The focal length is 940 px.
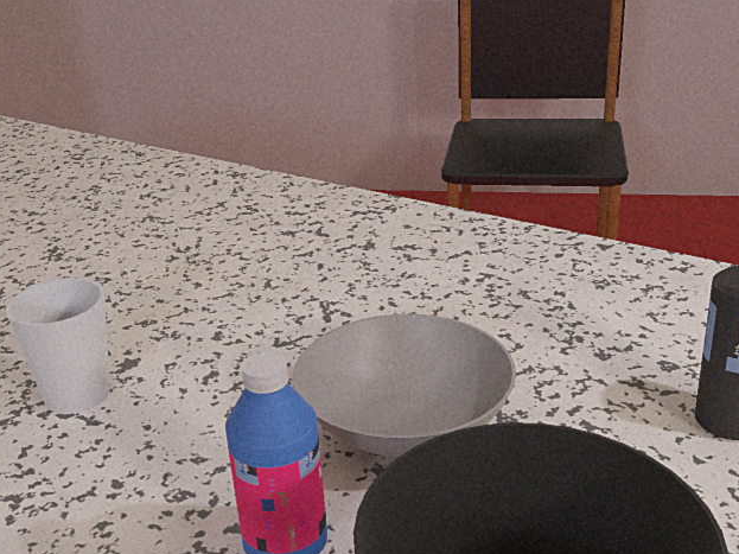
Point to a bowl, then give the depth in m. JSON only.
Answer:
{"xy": [403, 380], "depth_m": 0.852}

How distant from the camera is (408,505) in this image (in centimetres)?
60.4

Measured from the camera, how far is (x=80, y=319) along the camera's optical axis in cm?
79.6

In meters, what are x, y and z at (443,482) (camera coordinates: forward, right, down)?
(0.617, 0.048, 0.134)

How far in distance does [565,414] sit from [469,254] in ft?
1.036

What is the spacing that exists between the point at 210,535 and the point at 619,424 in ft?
1.139

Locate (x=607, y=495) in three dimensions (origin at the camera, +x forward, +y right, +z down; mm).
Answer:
(609, 152, 139)

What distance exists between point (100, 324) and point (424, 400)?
29.4 cm

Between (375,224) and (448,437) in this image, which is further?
(375,224)

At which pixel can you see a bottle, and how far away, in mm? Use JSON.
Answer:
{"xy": [275, 464], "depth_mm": 620}

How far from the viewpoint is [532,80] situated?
254.3cm

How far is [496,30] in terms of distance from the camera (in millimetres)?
2497

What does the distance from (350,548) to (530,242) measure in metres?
0.526

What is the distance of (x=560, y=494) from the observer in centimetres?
62.7

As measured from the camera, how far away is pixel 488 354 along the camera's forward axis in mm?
821

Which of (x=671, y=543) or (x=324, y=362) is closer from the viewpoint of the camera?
(x=671, y=543)

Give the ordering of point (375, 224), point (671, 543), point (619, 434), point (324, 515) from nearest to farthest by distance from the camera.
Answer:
point (671, 543) < point (324, 515) < point (619, 434) < point (375, 224)

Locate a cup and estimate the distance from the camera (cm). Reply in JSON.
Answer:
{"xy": [64, 344], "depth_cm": 80.0}

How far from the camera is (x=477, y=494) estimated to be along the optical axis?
631 millimetres

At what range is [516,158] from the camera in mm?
2347
